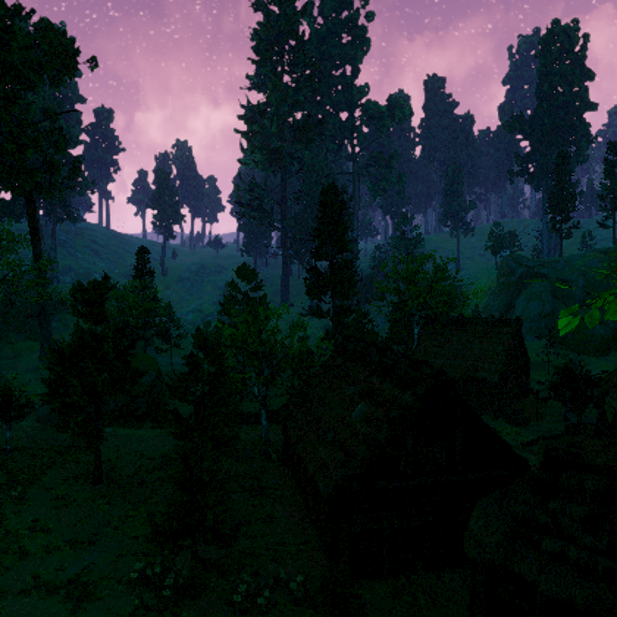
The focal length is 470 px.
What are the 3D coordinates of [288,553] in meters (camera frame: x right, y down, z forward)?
(-0.88, 10.51, 19.61)

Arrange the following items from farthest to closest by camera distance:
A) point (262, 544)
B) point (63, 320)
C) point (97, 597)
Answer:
point (63, 320) > point (262, 544) > point (97, 597)

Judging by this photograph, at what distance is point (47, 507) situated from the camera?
2221cm

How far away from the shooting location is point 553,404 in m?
43.0

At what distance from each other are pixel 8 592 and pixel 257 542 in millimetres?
9863

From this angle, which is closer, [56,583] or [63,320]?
[56,583]

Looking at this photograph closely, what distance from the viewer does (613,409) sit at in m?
33.7

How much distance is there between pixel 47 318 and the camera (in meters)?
55.6

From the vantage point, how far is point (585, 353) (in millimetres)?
59276

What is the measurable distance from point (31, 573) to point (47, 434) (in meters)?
19.3

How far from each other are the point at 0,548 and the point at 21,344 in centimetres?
5103

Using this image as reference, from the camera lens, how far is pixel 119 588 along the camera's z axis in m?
17.4

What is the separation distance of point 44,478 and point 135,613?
13.3 metres

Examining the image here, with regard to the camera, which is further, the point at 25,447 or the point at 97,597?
the point at 25,447

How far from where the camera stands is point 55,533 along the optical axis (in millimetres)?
20779

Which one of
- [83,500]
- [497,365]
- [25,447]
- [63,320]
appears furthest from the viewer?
[63,320]

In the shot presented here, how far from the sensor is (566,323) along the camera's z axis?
19.5 feet

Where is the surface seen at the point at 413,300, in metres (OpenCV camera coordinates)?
(11.16, -0.67, 51.07)

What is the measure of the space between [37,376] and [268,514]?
3968cm

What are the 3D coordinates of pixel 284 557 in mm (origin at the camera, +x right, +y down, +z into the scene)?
(-1054, 10573, 19368)

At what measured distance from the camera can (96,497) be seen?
919 inches

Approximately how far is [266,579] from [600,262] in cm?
7190
